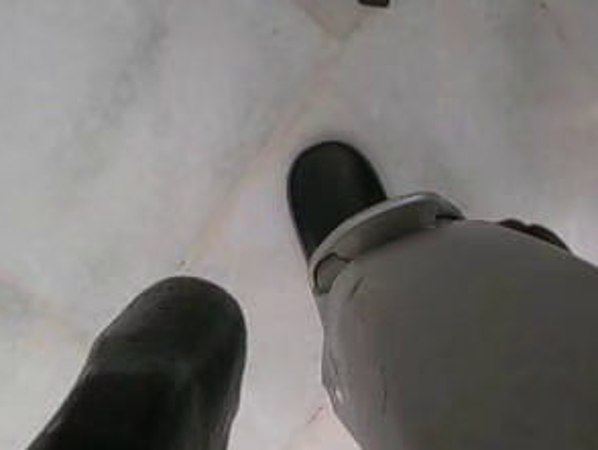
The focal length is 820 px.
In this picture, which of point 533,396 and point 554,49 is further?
point 554,49

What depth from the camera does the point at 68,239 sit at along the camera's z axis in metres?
0.59

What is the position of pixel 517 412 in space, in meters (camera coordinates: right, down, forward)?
(0.030, 0.026, 0.108)

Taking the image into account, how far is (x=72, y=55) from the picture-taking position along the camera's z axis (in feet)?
1.89

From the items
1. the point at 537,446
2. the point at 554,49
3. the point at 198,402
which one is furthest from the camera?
the point at 554,49

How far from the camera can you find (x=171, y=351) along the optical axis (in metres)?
0.08

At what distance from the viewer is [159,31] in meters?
0.57

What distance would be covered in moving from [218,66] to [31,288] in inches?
8.15

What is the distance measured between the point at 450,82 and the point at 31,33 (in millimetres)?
287

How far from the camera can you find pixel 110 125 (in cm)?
58.2

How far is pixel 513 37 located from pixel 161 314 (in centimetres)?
52.5

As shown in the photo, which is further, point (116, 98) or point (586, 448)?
point (116, 98)

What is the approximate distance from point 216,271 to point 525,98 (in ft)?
0.83

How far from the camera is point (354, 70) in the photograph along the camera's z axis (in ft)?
1.88

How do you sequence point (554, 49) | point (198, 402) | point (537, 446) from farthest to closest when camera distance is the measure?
point (554, 49), point (537, 446), point (198, 402)

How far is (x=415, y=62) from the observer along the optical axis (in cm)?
57.1

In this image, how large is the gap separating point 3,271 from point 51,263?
0.116ft

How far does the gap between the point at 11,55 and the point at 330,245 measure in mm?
356

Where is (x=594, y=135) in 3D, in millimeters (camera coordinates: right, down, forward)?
(214, -64, 575)

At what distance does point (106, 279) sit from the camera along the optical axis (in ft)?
1.95

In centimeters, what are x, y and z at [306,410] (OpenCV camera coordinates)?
(0.6, 13.9, 60.0)

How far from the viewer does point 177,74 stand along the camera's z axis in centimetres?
57.7
